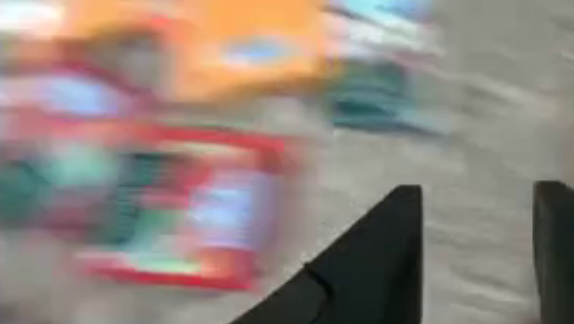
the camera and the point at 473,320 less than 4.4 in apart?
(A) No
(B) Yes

(A) No

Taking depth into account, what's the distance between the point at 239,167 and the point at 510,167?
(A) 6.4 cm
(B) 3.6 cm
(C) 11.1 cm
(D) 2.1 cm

(C) 11.1 cm

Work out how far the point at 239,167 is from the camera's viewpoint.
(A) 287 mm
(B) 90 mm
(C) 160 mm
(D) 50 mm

(A) 287 mm

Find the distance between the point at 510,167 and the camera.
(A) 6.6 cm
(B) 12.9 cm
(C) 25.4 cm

(C) 25.4 cm

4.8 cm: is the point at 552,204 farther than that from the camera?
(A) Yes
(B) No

(A) Yes

